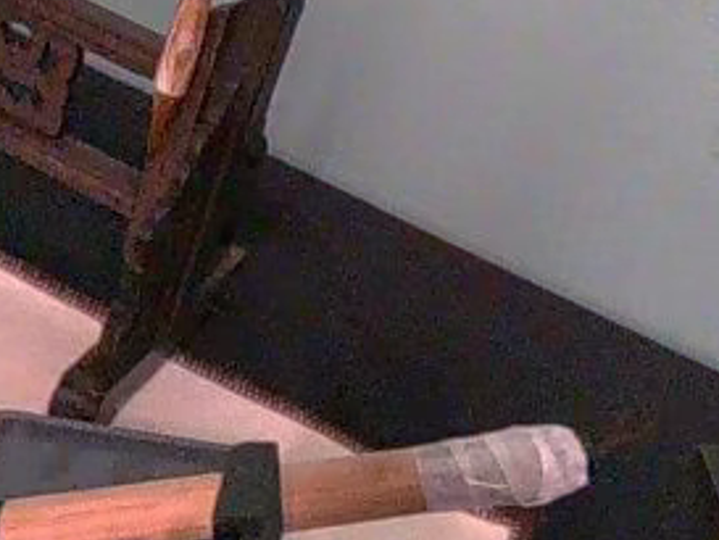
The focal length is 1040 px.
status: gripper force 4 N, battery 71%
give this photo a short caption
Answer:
wrapped wooden rod near a carved dark stand
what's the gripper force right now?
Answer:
the gripper force is 4 N.
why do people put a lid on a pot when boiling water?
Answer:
the lid traps heat and steam, so the water boils faster.
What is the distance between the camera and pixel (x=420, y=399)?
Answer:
It's 0.38 meters away.
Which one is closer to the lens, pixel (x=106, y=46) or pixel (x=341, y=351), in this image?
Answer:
Pretty sure it's pixel (x=106, y=46).
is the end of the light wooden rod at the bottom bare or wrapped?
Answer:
wrapped in whitish material
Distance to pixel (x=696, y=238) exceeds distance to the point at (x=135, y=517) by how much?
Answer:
About 0.23 meters.
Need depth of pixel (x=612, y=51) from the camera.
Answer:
0.42 meters or so.
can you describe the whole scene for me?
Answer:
a dark carved wooden frame stands at the upper left, with its foot near the edge of a black strip and a pale pinkish surface. a light wooden rod with a black band and a whitish wrapped tip reaches in from the bottom left. the upper right is a plain grey area.
